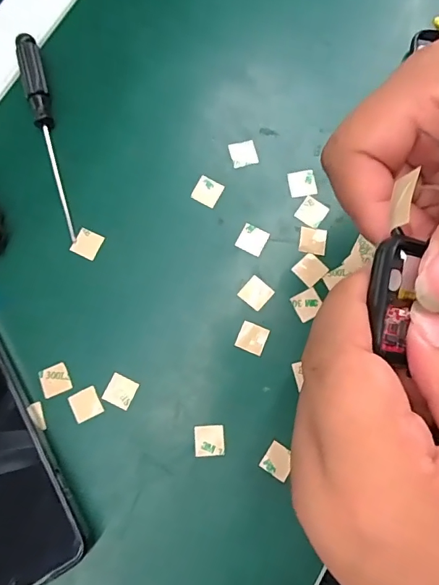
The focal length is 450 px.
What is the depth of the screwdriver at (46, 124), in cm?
26.9
